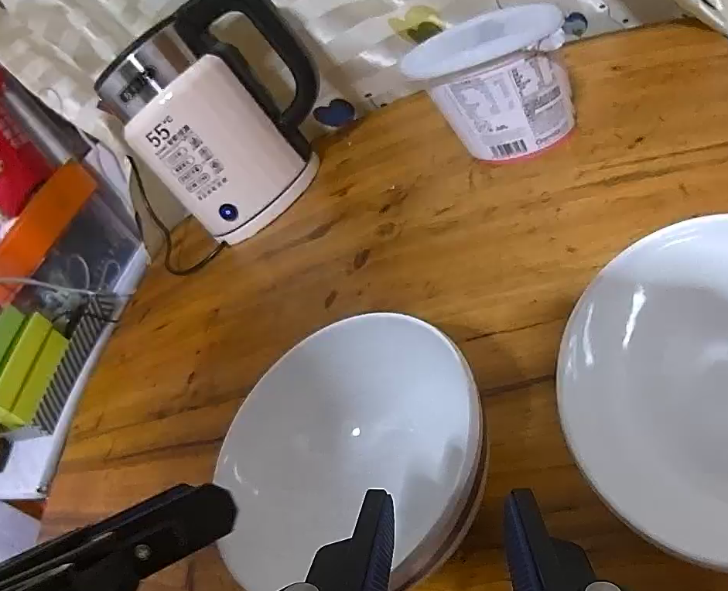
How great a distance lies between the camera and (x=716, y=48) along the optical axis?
0.990 feet

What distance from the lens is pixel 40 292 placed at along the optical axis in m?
0.641

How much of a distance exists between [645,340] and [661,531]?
0.065 metres

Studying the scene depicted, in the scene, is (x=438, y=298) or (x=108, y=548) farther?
(x=438, y=298)

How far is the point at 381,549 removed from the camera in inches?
3.59

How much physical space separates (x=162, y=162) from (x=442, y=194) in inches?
11.11

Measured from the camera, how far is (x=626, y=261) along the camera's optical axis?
0.435 feet

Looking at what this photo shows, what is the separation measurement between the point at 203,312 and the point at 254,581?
1.066ft

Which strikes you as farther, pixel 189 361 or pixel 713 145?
pixel 189 361

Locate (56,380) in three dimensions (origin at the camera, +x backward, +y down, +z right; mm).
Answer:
(-565, 96, -442)

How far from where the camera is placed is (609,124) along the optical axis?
293mm

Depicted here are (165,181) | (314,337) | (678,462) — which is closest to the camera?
(678,462)

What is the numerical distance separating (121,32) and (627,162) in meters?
0.624

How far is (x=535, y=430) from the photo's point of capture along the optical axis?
178 millimetres

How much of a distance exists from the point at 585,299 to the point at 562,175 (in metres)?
0.177

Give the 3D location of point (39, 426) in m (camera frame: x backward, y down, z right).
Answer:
(-0.526, 0.151, -0.455)

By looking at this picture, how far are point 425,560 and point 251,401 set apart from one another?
0.104 meters

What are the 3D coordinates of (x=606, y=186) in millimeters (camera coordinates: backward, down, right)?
(-252, -70, 139)

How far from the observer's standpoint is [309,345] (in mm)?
192

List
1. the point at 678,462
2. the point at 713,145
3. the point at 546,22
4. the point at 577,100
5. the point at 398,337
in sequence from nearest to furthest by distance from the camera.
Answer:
the point at 678,462 → the point at 398,337 → the point at 713,145 → the point at 546,22 → the point at 577,100

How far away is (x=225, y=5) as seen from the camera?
1.241 ft

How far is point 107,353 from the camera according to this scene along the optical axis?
0.553 metres

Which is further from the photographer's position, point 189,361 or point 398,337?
point 189,361
